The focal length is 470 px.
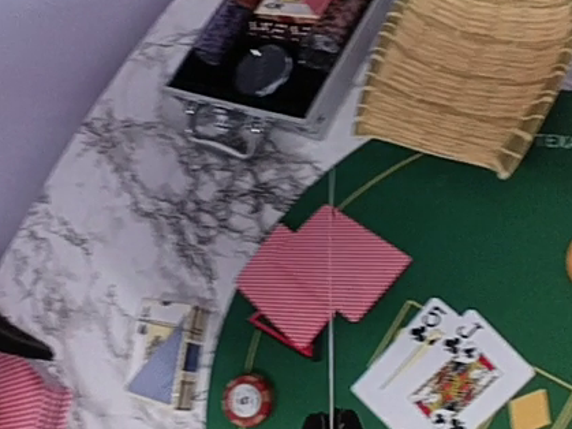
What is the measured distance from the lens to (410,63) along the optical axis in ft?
1.220

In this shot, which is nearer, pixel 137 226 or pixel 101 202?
pixel 137 226

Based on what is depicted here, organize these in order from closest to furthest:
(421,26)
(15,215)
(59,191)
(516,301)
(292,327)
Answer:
1. (516,301)
2. (292,327)
3. (421,26)
4. (59,191)
5. (15,215)

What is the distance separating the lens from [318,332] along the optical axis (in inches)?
13.51

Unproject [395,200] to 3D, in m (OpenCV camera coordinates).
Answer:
(0.084, -0.011, 0.355)

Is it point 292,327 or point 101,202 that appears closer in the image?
point 292,327

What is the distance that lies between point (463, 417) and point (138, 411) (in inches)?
11.22

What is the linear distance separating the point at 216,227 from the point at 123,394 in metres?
0.186

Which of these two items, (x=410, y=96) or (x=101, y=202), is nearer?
(x=410, y=96)

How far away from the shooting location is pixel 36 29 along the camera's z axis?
1.782 ft

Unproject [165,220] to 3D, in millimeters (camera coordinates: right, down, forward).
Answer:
(-122, 7, 469)

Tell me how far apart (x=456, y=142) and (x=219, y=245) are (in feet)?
0.736

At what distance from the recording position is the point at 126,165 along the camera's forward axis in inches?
21.06

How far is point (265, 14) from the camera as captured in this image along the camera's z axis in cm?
48.0

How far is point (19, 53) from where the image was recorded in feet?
1.783

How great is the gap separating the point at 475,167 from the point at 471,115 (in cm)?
3.9

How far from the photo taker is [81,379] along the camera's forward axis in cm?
44.8

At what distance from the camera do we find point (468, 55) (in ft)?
1.192

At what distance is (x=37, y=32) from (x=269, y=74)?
352mm

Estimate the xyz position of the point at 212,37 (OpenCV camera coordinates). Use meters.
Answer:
(-0.082, -0.190, 0.482)

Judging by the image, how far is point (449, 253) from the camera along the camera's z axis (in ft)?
1.046

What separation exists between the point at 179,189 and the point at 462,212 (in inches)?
11.08

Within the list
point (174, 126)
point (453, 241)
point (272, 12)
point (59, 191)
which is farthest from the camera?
point (59, 191)
